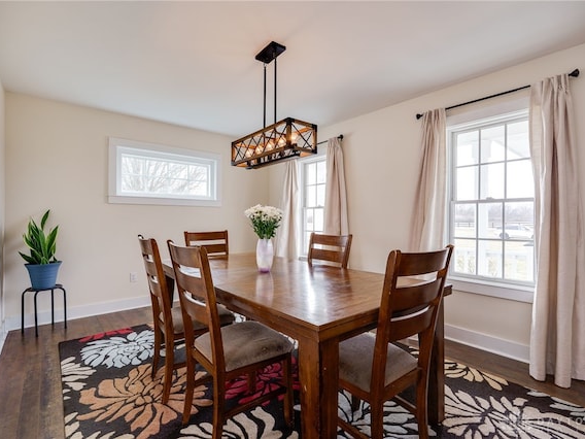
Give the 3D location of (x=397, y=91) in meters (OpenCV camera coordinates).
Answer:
(1.07, -1.31, 3.14)

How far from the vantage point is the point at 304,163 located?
4692mm

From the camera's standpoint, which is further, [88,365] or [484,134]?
[484,134]

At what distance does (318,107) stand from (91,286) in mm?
3438

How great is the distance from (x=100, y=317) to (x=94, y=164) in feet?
5.96

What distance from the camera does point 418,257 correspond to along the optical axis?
1262 millimetres

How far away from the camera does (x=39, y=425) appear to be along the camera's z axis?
1675mm

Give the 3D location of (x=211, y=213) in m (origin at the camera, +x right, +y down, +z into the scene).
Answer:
(-1.24, -0.09, 4.64)

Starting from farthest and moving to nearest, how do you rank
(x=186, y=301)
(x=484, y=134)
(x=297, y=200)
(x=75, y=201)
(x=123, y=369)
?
(x=297, y=200) > (x=75, y=201) > (x=484, y=134) > (x=123, y=369) > (x=186, y=301)

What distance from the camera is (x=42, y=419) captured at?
5.64 ft

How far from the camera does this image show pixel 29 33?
2125 millimetres

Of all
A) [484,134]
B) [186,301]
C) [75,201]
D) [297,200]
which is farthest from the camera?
[297,200]

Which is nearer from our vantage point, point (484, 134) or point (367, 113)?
point (484, 134)

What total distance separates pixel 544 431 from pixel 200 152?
447cm

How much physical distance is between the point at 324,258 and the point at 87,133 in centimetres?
317

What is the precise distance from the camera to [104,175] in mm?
3694

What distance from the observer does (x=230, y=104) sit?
346 centimetres

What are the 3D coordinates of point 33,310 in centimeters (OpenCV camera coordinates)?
(-279, 98, 321)

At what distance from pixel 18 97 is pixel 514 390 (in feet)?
16.8

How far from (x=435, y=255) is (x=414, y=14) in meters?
1.62

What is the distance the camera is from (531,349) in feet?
7.64

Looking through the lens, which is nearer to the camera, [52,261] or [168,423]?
[168,423]

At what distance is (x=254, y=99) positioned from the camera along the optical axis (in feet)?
10.9
